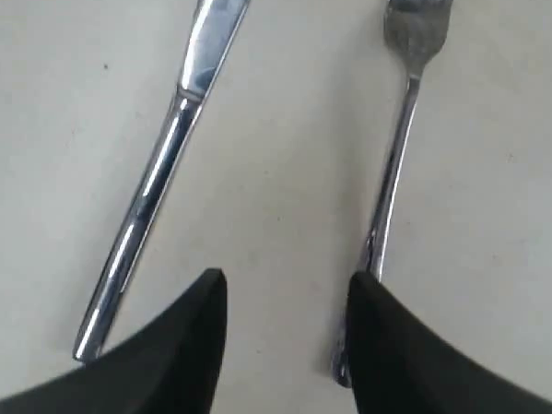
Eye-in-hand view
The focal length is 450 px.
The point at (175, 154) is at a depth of 17.2 cm.
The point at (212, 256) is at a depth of 18.4 cm.
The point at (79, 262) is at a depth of 17.9 cm.
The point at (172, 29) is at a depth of 16.3 cm.
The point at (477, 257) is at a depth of 19.7 cm.
